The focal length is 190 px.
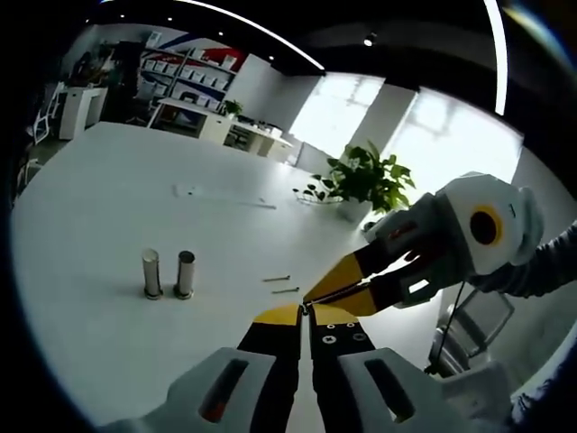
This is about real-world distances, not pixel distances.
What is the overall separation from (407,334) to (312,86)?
4.98m

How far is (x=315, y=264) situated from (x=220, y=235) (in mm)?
212

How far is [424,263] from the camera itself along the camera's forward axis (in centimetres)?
12.2

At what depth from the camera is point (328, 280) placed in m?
0.12

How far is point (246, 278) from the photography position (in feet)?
0.93

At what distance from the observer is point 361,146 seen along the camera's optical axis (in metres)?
2.63

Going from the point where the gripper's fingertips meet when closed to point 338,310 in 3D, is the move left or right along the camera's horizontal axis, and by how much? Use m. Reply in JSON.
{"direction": "right", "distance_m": 0.017}

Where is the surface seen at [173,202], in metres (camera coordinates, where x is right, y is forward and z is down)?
(-0.265, 0.331, -0.038)

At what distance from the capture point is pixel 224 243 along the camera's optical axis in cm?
32.2

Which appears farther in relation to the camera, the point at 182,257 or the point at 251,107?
the point at 251,107

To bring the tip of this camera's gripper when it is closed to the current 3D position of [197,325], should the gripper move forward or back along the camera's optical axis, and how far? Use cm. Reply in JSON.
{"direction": "forward", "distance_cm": 5.8}

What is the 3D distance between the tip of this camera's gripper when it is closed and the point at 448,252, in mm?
119

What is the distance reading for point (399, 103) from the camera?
2213mm

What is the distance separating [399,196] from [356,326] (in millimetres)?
755

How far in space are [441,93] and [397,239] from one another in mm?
3273

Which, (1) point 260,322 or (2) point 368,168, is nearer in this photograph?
(1) point 260,322

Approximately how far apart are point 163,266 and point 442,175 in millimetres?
2726

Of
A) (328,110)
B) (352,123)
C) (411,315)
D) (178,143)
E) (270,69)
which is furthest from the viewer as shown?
(270,69)

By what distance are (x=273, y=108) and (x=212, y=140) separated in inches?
122.36

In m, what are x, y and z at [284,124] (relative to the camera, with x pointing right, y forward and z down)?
(-0.429, 4.348, -2.425)

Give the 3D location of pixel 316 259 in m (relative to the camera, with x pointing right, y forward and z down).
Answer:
(0.036, 0.437, 0.089)

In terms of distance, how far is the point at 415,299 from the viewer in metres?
0.12

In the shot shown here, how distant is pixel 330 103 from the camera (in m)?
3.42

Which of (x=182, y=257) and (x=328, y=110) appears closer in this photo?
(x=182, y=257)

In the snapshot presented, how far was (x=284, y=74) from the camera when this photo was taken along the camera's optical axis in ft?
14.69

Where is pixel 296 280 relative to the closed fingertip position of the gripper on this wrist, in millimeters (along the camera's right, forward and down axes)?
(-13, 222, 49)

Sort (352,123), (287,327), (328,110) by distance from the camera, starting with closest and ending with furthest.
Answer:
1. (287,327)
2. (352,123)
3. (328,110)
